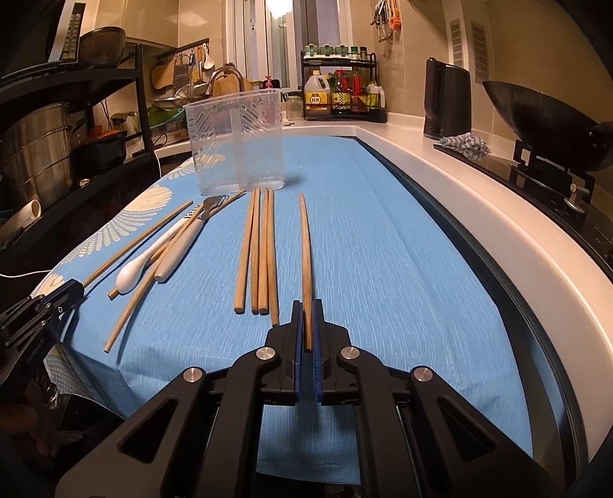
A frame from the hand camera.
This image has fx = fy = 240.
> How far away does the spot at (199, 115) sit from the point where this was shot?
About 279 mm from the camera.
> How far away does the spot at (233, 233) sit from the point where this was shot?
About 240 mm from the camera.
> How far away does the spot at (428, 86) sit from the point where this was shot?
About 454 mm from the camera.
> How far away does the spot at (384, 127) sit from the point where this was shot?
About 729 mm from the camera.
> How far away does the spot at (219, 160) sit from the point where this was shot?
About 324 mm from the camera.
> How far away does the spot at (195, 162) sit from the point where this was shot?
About 325 mm from the camera.
